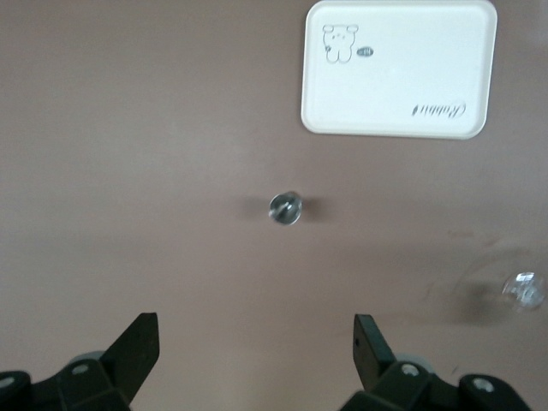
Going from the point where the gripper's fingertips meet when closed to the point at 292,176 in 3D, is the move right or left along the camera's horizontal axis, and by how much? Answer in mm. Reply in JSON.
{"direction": "right", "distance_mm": 39}

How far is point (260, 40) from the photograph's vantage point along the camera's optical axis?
58.3 centimetres

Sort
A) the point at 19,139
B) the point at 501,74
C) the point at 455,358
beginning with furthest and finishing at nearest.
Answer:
the point at 19,139
the point at 455,358
the point at 501,74

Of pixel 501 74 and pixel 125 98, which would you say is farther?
pixel 125 98

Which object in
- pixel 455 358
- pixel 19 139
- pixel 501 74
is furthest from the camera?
pixel 19 139

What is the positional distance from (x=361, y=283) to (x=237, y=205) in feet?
0.888

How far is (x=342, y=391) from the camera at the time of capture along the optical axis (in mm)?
632

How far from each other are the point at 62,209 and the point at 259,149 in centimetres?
41.2

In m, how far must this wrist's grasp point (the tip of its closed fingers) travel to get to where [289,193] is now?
0.450

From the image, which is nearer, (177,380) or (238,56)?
(238,56)

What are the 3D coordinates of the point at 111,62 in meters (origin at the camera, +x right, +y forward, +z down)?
(-0.309, 0.616, -0.275)

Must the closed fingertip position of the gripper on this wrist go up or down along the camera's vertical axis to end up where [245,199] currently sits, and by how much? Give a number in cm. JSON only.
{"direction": "up", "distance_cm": 7.9}

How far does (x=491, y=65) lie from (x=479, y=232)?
11.06 inches

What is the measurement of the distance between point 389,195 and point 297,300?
0.255 meters

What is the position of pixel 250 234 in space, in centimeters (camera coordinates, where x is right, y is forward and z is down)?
(-4.9, 62.1, 4.7)

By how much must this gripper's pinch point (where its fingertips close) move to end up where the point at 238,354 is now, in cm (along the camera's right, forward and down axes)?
(-6.4, 48.3, 22.1)

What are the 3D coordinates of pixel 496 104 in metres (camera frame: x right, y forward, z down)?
(0.369, 0.553, -0.175)

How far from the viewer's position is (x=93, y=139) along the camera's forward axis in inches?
24.99

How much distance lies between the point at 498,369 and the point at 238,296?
1.621ft

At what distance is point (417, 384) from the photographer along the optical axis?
9.8cm

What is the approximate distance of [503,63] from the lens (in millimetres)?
545

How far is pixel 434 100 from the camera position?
1.840 feet

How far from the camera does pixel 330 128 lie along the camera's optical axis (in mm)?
580

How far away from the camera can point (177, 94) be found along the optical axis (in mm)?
608

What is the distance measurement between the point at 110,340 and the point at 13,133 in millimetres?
457

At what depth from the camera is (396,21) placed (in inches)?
21.85
